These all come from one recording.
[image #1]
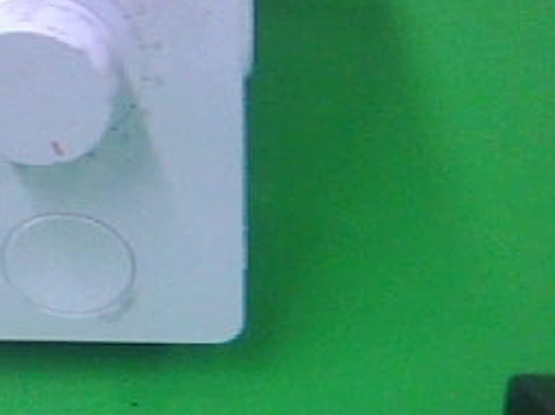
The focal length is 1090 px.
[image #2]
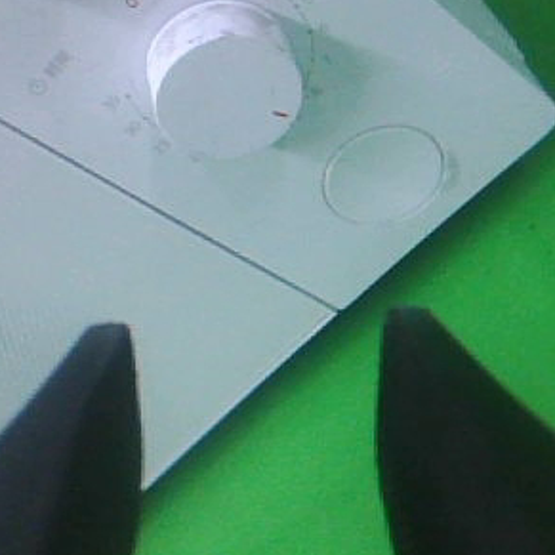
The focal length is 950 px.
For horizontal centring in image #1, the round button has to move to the right.
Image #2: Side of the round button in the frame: right.
